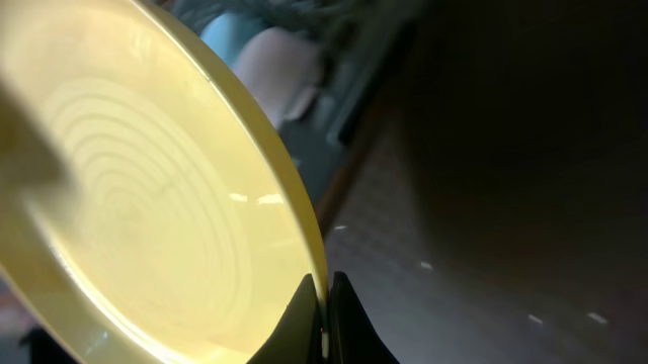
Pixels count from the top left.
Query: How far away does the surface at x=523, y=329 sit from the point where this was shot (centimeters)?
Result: The surface at x=523, y=329 sits about 23.7 cm away.
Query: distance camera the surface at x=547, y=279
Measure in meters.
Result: Maybe 0.235 m.
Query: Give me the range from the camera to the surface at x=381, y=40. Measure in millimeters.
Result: Maybe 328 mm.
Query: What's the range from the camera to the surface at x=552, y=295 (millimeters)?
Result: Roughly 231 mm from the viewpoint.
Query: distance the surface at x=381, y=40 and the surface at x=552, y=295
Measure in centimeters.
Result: approx 26.3 cm
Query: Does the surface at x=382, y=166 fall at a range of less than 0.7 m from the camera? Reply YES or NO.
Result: YES
